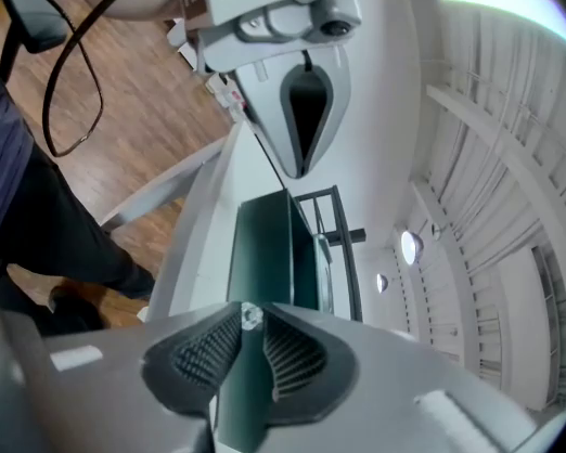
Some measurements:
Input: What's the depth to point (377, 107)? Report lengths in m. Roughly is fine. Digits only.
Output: 1.9
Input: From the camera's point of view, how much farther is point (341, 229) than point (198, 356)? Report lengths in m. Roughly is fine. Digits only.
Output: 1.3
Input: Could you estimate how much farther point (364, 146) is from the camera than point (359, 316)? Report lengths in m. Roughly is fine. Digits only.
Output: 1.5
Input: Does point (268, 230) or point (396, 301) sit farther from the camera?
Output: point (396, 301)
